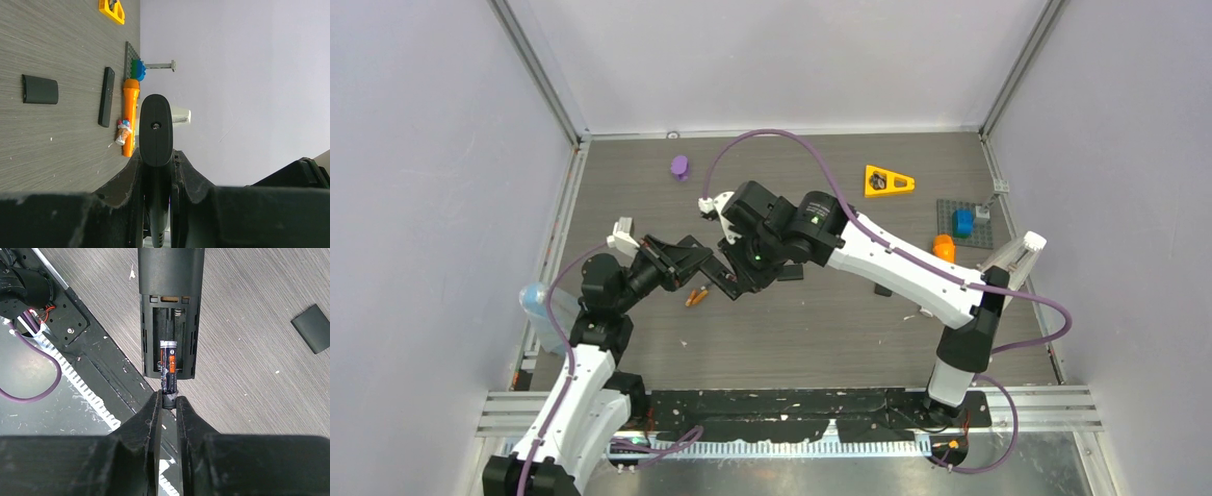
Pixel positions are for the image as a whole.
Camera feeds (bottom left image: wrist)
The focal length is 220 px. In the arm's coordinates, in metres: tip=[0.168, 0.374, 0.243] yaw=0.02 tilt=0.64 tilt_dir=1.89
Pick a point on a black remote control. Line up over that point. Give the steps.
Black remote control: pixel (168, 316)
Going straight down, the gripper lands at: (202, 345)
Gap right in the image ≈ -0.003 m
Gap up in the image ≈ 0.053 m
Image right, in the arm's axes = (cos(yaw), sin(yaw)) = (cos(0.02), sin(0.02)) = (1.000, 0.020)
Image up, in the arm's axes = (-sin(yaw), cos(yaw)) = (-0.020, 1.000)
Move = gap right × image right + gap up × image up = -0.003 × (1.000, 0.020) + 0.053 × (-0.020, 1.000) = (-0.004, 0.053) m
Target = tip + move = (0.168, 0.374) + (-0.004, 0.053) = (0.164, 0.427) m
Length of the move = √((-0.004)² + 0.053²) = 0.053 m
Lined up before moving (within 0.02 m)? 0.053 ≥ 0.02, so no
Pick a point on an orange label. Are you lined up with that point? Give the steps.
Orange label: pixel (172, 361)
Going straight down, the gripper lands at: (202, 345)
Gap right in the image ≈ 0.004 m
Gap up in the image ≈ 0.026 m (as if seen from straight overhead; perspective puts the point's pixel below the landing spot)
Image right, in the arm's axes = (cos(yaw), sin(yaw)) = (cos(0.02), sin(0.02)) = (1.000, 0.020)
Image up, in the arm's axes = (-sin(yaw), cos(yaw)) = (-0.020, 1.000)
Move = gap right × image right + gap up × image up = 0.004 × (1.000, 0.020) + 0.026 × (-0.020, 1.000) = (0.003, 0.026) m
Target = tip + move = (0.168, 0.374) + (0.003, 0.026) = (0.171, 0.400) m
Length of the move = √(0.003² + 0.026²) = 0.026 m
Lined up (within 0.02 m)? 0.026 ≥ 0.02, so no
